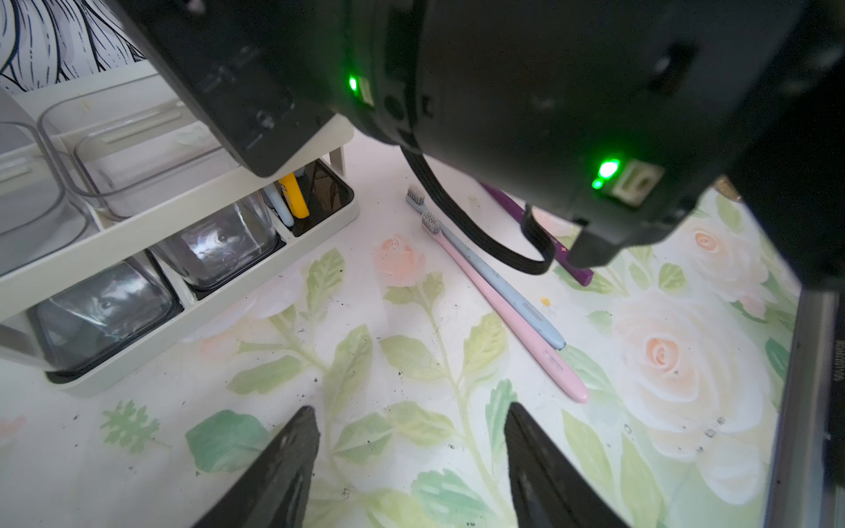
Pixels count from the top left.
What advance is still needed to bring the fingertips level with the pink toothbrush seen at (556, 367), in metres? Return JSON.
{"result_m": 0.097}
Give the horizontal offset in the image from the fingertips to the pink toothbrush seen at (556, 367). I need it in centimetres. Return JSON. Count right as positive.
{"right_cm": 10.5}
